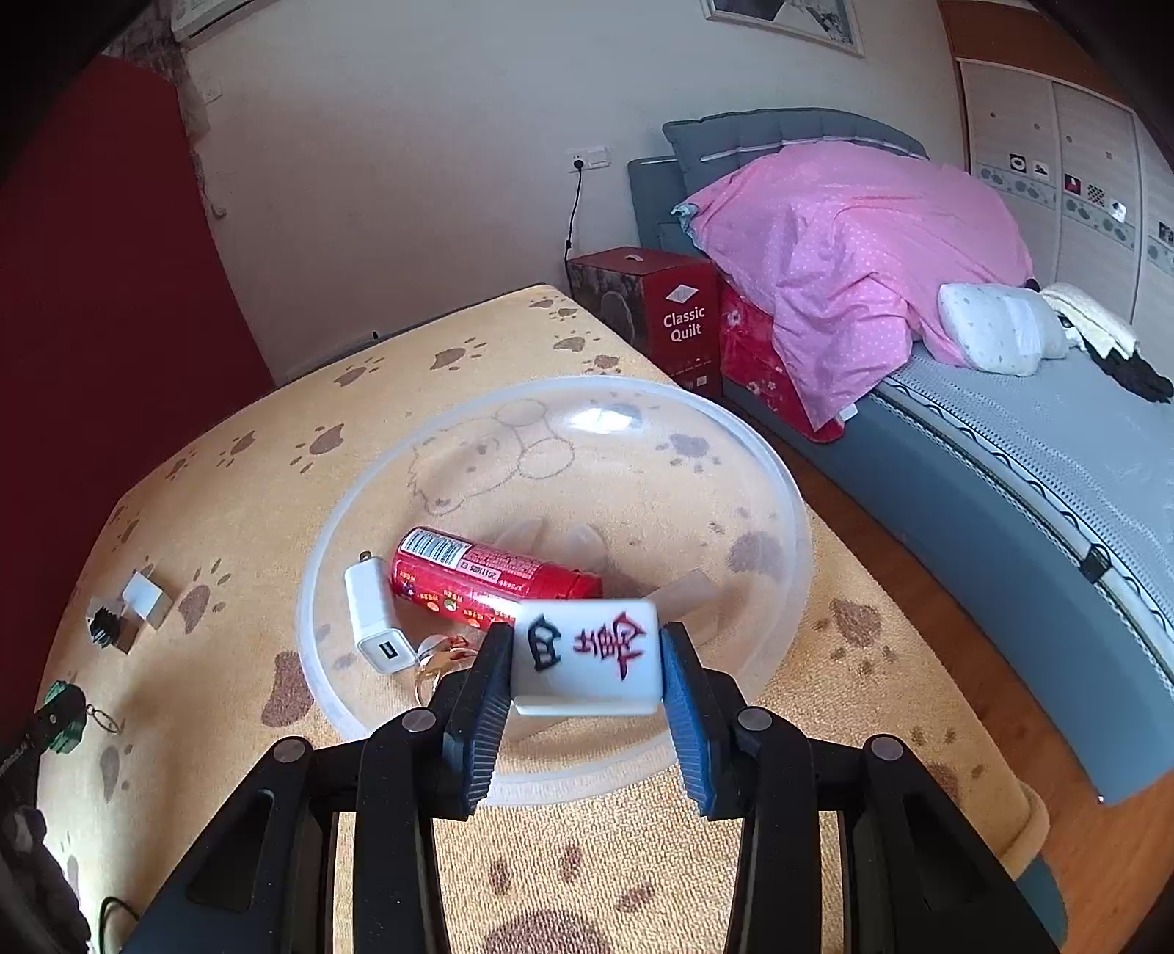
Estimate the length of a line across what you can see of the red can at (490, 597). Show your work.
Actual size ≈ 3.1 cm
Opposite edges: (482, 627), (503, 551)
Apparent size = √((503 - 482)² + (627 - 551)²) = 79 px
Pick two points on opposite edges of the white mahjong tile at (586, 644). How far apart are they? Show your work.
Actual size ≈ 3.0 cm
Opposite edges: (586, 599), (586, 715)
Apparent size = 715 - 599 = 116 px
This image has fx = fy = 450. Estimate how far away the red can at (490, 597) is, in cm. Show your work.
Depth = focal length · actual size / apparent size = 450 · 3.1 / 79 = 17.7 cm
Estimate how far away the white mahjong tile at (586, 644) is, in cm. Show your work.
Depth = focal length · actual size / apparent size = 450 · 3.0 / 116 = 11.6 cm
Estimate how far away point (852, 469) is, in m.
1.037
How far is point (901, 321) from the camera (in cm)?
76.9
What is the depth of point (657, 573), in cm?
19.5
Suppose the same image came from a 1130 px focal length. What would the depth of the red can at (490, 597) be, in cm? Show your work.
Depth = focal length · actual size / apparent size = 1130 · 3.1 / 79 = 44.3 cm
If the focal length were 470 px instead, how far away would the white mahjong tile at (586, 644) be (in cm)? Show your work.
Depth = focal length · actual size / apparent size = 470 · 3.0 / 116 = 12.2 cm
